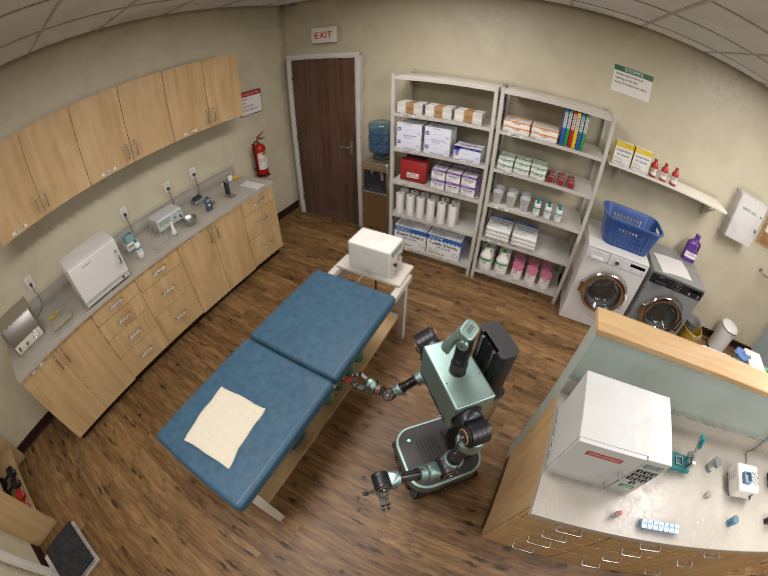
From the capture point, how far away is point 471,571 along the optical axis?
1.45 metres

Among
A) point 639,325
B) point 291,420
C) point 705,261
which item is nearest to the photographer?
point 639,325

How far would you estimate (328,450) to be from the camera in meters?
2.07

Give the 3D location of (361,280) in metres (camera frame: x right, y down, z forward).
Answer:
(-0.224, -0.075, 3.392)

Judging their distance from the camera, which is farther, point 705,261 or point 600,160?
point 705,261

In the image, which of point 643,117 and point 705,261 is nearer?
point 643,117

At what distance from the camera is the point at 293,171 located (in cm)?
424.8

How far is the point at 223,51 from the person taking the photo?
253.9 cm

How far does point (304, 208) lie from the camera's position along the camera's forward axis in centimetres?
443.2

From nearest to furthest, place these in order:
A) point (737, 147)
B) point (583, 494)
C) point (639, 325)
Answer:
1. point (583, 494)
2. point (639, 325)
3. point (737, 147)

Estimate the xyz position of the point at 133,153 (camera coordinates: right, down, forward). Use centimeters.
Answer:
(-188.6, -101.3, 194.4)

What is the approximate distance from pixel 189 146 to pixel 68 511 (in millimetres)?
3359

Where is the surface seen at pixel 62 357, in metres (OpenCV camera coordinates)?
(-2.243, 0.485, 1.592)

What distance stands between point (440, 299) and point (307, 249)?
162.5 cm

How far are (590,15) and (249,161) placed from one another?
3.71 metres

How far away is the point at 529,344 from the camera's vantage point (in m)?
2.76

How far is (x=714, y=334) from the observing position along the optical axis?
2.50m

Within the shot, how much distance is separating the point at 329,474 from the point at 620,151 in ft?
10.58

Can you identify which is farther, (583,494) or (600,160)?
(600,160)

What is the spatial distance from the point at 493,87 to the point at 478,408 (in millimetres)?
2341

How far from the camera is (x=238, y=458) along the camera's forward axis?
1342mm

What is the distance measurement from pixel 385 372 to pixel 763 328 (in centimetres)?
447.7

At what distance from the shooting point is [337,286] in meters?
2.26
